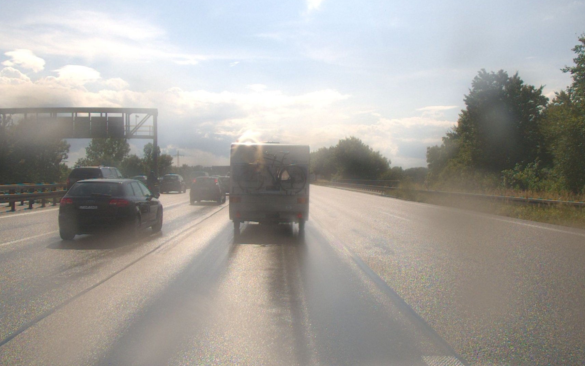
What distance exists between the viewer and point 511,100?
37098 mm

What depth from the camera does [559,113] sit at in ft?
88.1

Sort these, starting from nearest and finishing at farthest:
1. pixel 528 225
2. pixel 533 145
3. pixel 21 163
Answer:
pixel 528 225, pixel 533 145, pixel 21 163

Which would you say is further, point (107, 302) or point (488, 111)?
point (488, 111)

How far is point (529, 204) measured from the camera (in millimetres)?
23035

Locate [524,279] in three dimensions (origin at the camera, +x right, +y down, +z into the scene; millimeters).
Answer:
(3525, 1398, 8431)

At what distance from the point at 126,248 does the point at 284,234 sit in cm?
444

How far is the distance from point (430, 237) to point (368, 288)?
7172 mm

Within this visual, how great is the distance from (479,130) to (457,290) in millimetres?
33228

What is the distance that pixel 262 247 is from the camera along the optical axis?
39.3 feet

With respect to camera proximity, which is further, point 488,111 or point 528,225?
point 488,111

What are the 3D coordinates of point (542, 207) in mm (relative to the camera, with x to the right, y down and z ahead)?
(10272, 945, 22791)

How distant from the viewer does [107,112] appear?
55.4m

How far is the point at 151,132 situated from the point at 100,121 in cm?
545

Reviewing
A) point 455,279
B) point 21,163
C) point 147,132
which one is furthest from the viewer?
point 21,163

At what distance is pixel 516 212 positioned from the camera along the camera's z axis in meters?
23.8

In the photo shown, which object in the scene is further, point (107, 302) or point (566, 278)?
point (566, 278)

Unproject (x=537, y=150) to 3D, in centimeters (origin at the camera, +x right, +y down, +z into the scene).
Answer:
(1457, -182, 3290)

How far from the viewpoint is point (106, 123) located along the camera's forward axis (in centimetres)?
5623

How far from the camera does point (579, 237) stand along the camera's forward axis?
14881mm

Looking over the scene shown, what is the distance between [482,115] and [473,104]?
1.61 metres

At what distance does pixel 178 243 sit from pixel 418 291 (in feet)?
22.0

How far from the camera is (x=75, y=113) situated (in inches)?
2201
